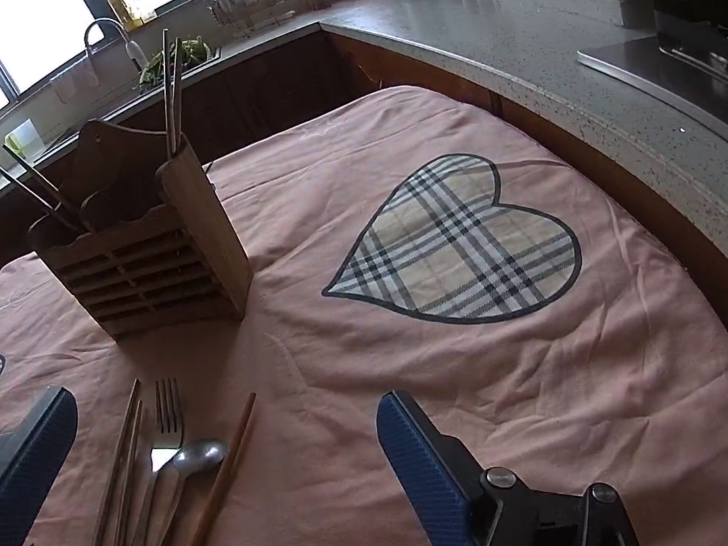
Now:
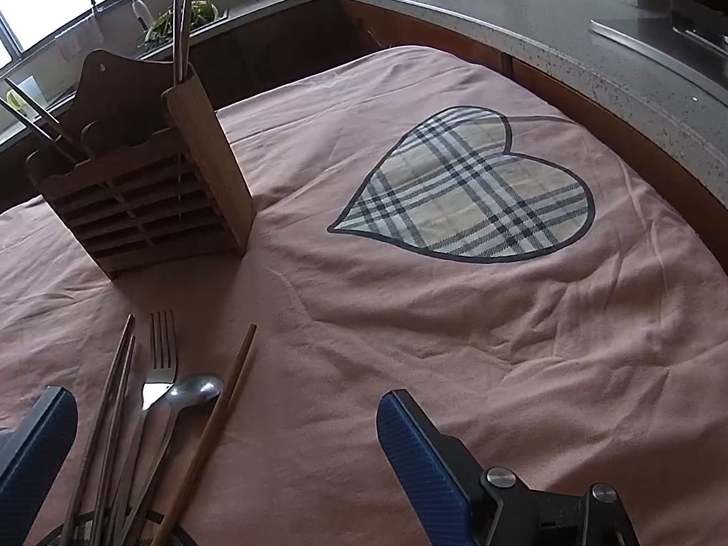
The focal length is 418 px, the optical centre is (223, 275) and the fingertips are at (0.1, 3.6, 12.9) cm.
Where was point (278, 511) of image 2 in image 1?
out of view
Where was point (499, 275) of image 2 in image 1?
[486, 336]
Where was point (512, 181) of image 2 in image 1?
[500, 236]
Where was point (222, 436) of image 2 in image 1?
[227, 498]
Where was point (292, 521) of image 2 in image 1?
out of view
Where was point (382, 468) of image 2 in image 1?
[372, 526]
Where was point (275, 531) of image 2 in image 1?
out of view
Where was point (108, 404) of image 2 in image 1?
[119, 466]
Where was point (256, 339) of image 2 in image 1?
[256, 406]
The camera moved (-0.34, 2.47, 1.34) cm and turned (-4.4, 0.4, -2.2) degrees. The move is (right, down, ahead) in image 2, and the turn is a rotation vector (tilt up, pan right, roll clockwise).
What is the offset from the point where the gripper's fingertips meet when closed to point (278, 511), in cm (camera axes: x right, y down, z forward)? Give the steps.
In image 1: out of view, so can't triangulate
Estimated depth: about 16.0 cm
Right of the camera: about 2.4 cm
Down from the camera: about 10.3 cm
Offset = (right, down, depth) - fingertips = (2.4, 10.3, 16.0) - (0.1, 3.6, 12.9) = (2.3, 6.7, 3.1) cm
Between the fingers? no
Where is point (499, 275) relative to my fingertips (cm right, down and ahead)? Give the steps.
In image 1: (486, 336)
Lens distortion: too large to triangulate
Estimated depth: about 18.8 cm
Right of the camera: about 14.8 cm
Down from the camera: about 0.0 cm
Offset = (right, down, depth) - fingertips = (14.8, 0.0, 18.8) - (0.1, 3.6, 12.9) = (14.7, -3.6, 5.9) cm
Between the fingers? no
